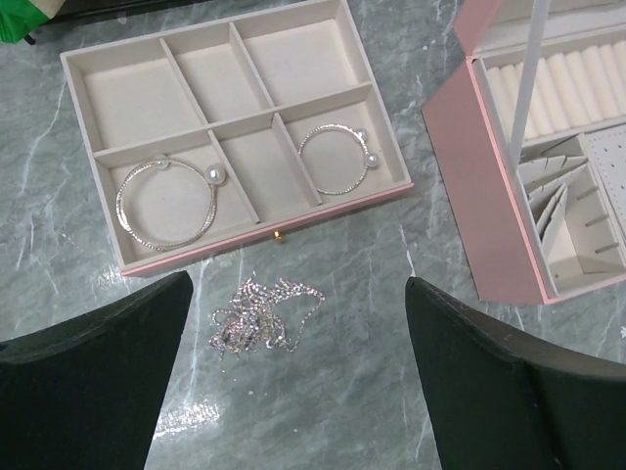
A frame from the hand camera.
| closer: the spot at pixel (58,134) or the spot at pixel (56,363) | the spot at pixel (56,363) |
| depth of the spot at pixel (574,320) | 32.7 centimetres |
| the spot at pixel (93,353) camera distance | 8.5 centimetres |
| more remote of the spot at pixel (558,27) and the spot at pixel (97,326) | the spot at pixel (558,27) |
